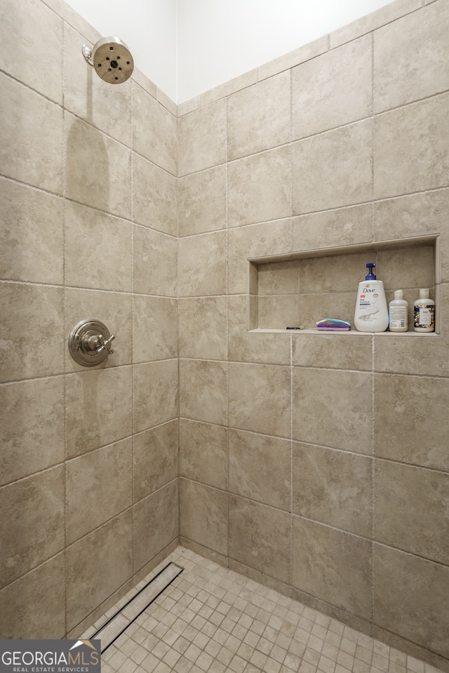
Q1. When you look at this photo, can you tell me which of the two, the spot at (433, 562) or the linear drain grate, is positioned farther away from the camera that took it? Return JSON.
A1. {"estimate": "linear drain grate"}

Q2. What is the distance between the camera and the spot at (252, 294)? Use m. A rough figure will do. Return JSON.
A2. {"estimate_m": 1.4}

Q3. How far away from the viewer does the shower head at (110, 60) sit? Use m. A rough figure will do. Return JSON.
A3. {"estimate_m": 1.1}

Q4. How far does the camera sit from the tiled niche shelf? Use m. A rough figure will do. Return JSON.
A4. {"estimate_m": 1.3}

